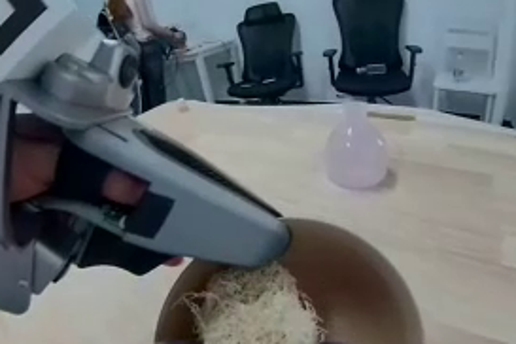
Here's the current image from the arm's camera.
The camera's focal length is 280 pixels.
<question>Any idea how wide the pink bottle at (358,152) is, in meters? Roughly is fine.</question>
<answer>0.07 m</answer>
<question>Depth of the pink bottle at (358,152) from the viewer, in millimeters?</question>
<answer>312 mm</answer>
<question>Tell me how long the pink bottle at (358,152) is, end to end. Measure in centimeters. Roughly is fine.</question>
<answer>10 cm</answer>
